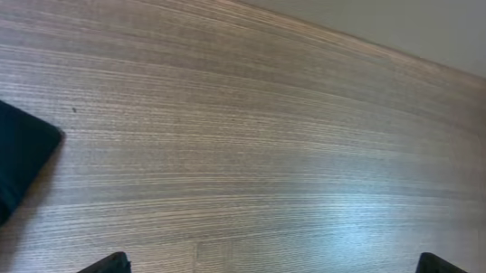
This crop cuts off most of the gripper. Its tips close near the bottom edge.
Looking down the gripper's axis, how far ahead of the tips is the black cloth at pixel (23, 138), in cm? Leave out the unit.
14.7
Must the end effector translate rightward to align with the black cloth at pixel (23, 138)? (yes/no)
No
